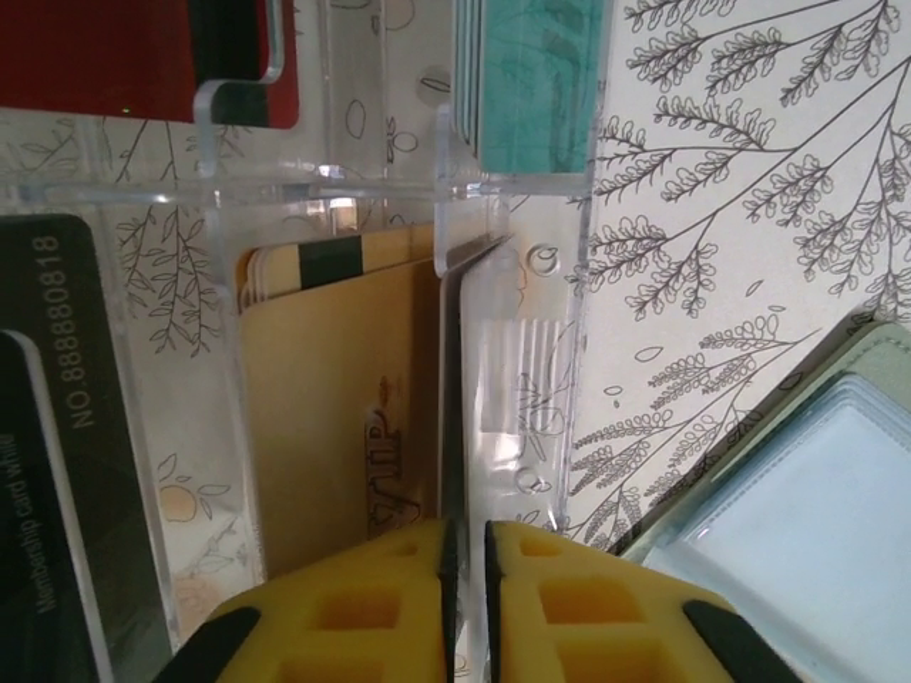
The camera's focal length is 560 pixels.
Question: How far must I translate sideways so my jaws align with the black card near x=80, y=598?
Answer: left by 57 mm

